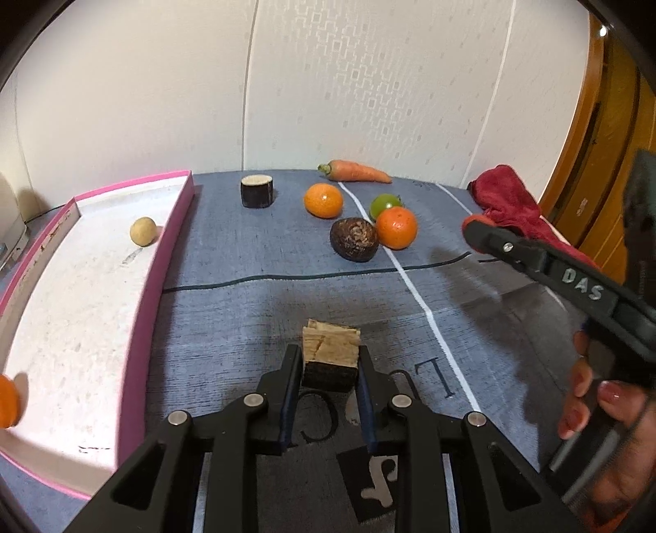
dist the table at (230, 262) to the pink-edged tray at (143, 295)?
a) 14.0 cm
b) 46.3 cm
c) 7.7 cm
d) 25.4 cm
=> c)
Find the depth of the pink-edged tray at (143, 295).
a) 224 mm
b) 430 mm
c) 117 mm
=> c)
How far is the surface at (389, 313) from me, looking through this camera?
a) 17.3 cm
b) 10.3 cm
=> a)
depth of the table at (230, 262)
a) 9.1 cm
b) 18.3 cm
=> b)
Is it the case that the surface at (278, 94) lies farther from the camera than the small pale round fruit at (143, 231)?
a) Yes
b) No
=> a)
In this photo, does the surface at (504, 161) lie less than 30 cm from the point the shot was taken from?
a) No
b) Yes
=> a)
